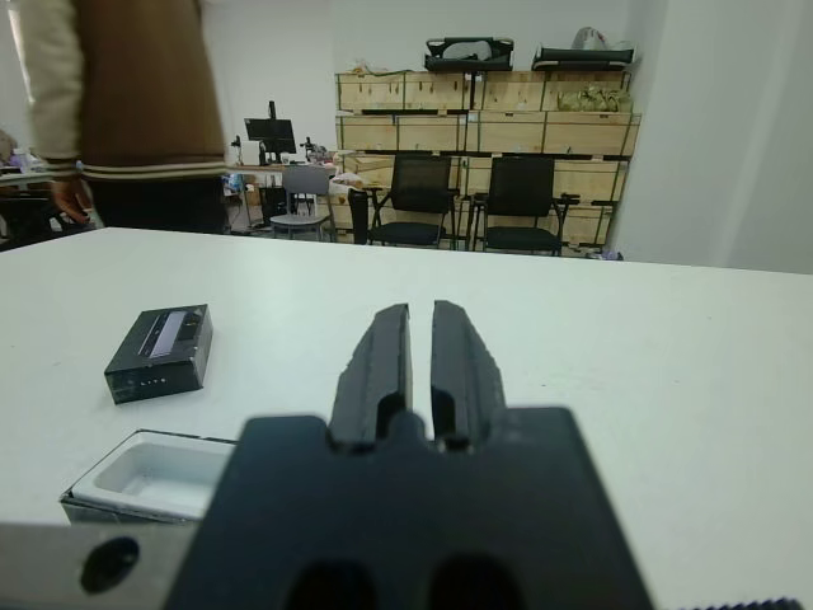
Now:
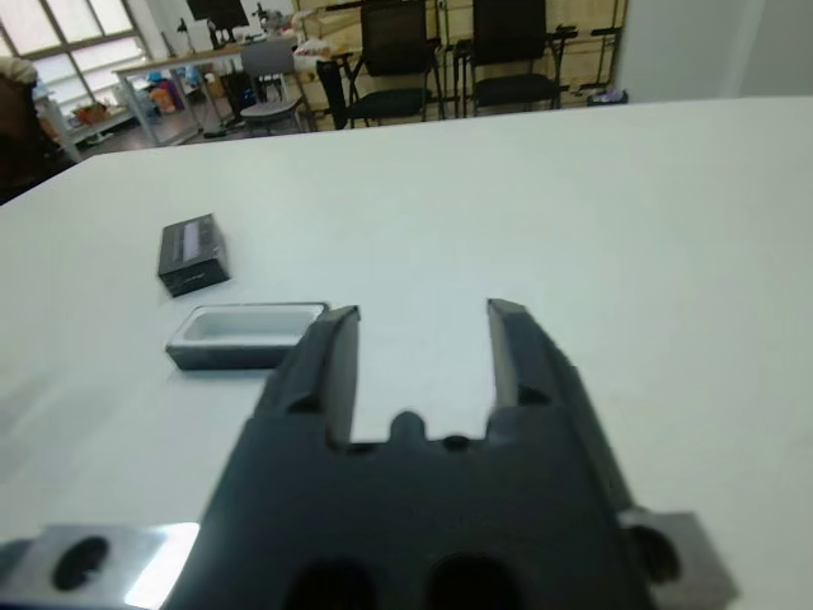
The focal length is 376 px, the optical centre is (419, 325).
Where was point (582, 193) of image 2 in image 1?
[634, 347]
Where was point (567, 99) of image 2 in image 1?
[566, 253]
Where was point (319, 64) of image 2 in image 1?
[351, 191]
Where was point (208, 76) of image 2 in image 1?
[249, 186]
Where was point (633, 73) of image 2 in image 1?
[627, 239]
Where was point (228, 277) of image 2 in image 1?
[198, 386]
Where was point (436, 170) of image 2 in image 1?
[463, 297]
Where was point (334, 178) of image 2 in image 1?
[352, 288]
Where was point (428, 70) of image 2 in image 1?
[446, 212]
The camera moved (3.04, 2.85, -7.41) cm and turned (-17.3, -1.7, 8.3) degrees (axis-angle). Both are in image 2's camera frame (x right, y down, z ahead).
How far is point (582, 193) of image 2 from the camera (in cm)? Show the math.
In image 1: (634, 347)
Lens distortion: small
With the camera's turn undone = (634, 347) rotated by (17.3, 1.7, -8.3) degrees = (651, 197)
Disparity in x = 651 - 582 = 69 px
Pixels from centre = 651 - 419 = 232 px
Depth = (focal length * move right - pixels from centre * move ahead) / disparity = (376 * 3.04 - 232 * (-7.41)) / 69 = (1143.04 - (-1719.12)) / 69 = 2862.16 / 69 = 41.5 cm
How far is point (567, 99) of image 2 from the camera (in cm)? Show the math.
In image 1: (566, 253)
Lens distortion: small
With the camera's turn undone = (566, 253) rotated by (17.3, 1.7, -8.3) degrees = (576, 97)
Disparity in x = 576 - 567 = 9 px, too small to triangulate
Estimated depth ~ 250.7 cm
